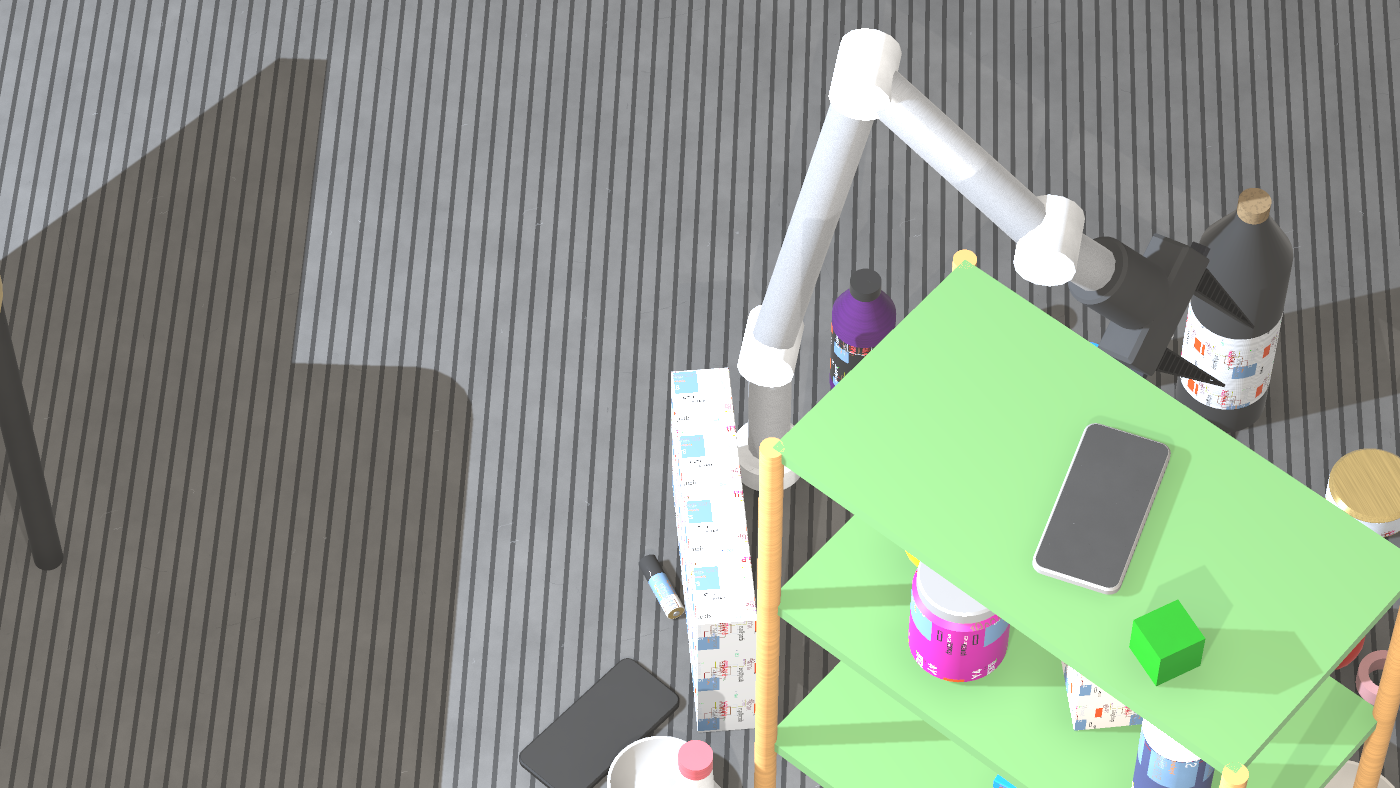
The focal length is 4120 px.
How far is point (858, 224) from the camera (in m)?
4.137
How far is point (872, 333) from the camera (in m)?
3.915
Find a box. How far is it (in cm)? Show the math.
Location: (714, 550)
Opposite edges: (696, 370), (733, 729)
Span in the image = √((733 - 696)² + (729 - 370)²) = 361 px
Real span ≈ 33.2 cm
Depth = focal length · real span / span in the image = 4120 · 33.2 / 361 = 378.9 cm
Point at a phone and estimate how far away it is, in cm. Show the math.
Location: (599, 727)
Opposite edges: (574, 703), (619, 752)
Span in the image = √((619 - 574)² + (752 - 703)²) = 67 px
Real span ≈ 6.5 cm
Depth = focal length · real span / span in the image = 4120 · 6.5 / 67 = 399.7 cm
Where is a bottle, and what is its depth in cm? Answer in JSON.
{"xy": [859, 322], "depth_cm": 391.0}
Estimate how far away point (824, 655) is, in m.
3.848
